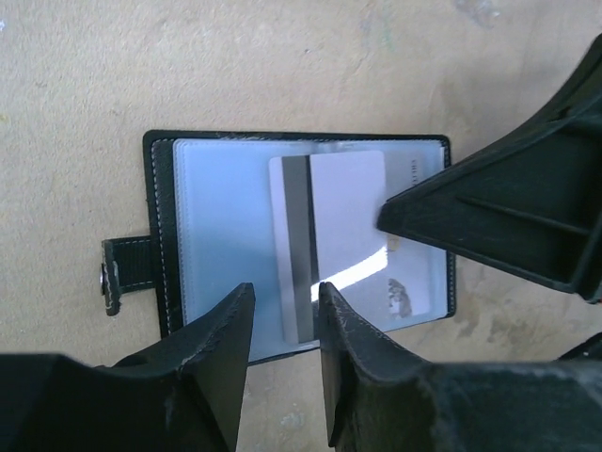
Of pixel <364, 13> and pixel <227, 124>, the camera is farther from pixel <364, 13>.
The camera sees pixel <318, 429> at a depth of 18.6 centimeters.
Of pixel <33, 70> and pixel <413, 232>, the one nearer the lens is pixel <33, 70>.
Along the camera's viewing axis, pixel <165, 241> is 14.7 centimeters out.
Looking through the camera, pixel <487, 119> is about 22.4 centimeters away.
